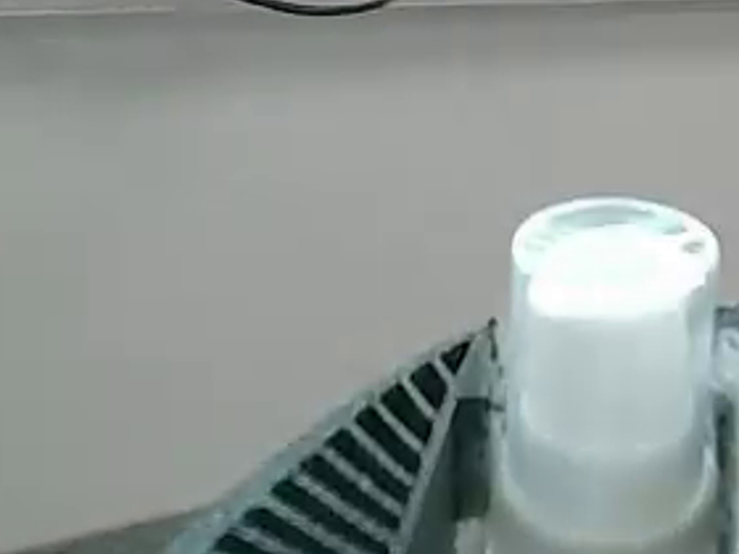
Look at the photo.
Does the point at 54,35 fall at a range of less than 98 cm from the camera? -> Yes.
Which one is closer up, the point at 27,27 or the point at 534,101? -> The point at 27,27.
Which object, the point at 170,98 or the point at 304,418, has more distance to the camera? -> The point at 304,418.
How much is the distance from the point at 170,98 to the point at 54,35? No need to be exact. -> 5 cm.
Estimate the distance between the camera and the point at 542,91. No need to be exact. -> 52 cm.
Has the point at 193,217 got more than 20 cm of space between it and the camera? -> Yes.
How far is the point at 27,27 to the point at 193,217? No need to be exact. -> 10 cm.
